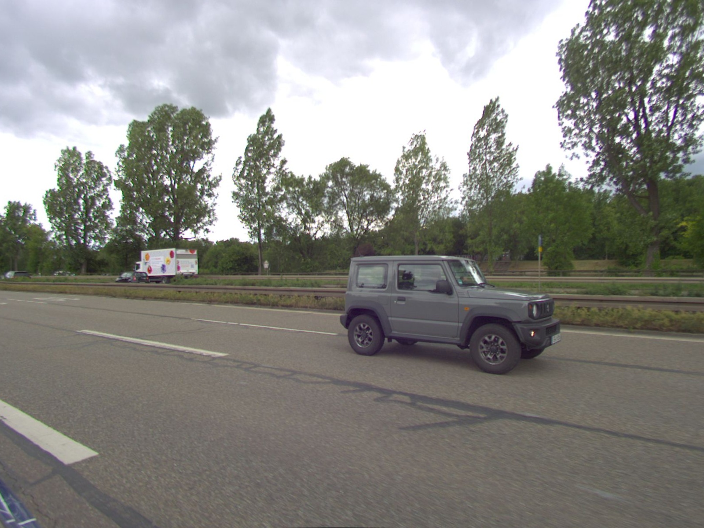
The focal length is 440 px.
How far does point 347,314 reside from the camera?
7.78 meters

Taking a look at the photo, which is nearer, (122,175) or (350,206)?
(350,206)

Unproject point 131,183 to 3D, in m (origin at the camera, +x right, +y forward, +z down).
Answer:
(-29.48, 57.79, -10.42)

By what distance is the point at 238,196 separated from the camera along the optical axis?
51626mm

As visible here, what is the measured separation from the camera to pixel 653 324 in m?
9.88

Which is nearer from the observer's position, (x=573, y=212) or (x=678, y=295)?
(x=678, y=295)

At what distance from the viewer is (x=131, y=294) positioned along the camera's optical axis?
23.1 metres

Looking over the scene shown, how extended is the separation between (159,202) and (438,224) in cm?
3664

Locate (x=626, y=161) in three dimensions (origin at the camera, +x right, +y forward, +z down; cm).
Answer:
(1790, 2907, -651)

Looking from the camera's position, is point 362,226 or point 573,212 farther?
point 362,226

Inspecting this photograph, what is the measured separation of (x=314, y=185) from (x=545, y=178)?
24.1m

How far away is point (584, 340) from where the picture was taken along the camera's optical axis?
28.4 ft

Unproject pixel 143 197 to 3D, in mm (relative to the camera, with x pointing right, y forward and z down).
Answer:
(-28020, 58244, -8613)

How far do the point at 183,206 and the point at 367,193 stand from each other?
96.4 ft

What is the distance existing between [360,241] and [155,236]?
38354 millimetres

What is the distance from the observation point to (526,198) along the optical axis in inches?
1401

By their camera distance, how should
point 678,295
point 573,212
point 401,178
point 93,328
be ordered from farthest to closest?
point 401,178 → point 573,212 → point 93,328 → point 678,295

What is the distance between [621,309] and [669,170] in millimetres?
24347

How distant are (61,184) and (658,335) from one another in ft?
295

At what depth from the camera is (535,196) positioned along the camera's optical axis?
112 ft

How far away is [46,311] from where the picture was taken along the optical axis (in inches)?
600

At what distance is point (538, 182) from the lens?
114ft

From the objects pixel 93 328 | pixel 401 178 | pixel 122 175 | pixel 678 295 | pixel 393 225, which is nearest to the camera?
pixel 678 295
